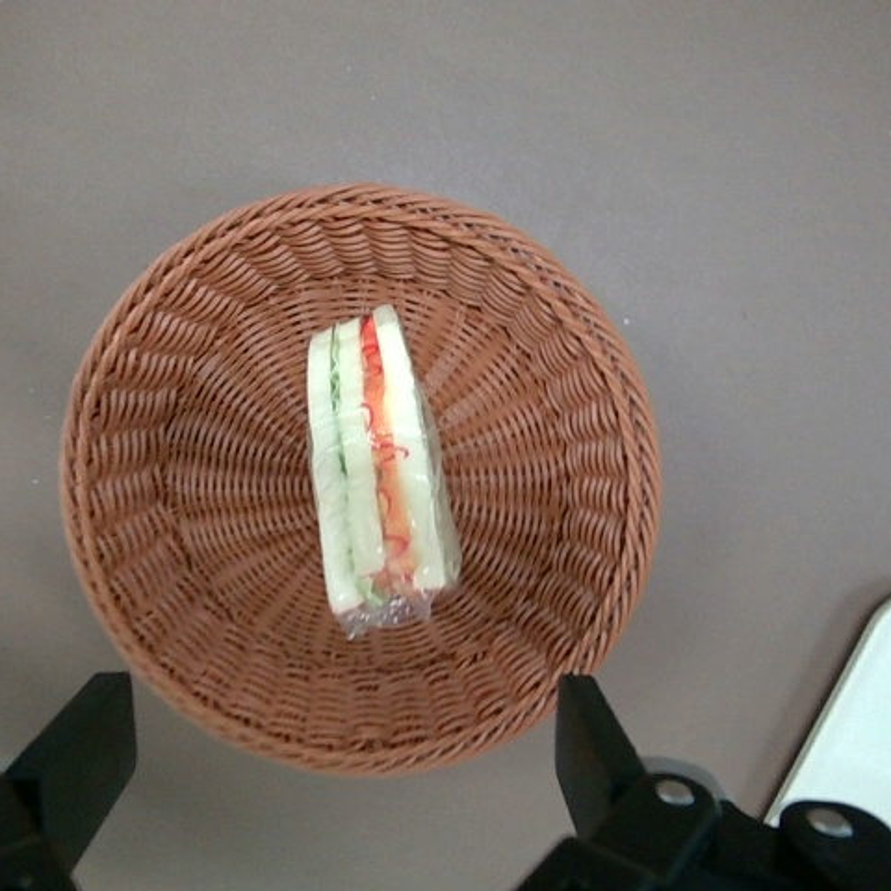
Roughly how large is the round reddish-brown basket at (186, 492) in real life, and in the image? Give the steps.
Actual span ≈ 28.9 cm
Edges: (62, 479), (658, 479)
Apparent span = 658 - 62 = 596 px
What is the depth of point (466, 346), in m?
0.373
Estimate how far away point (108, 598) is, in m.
0.362
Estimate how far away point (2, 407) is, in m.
0.405
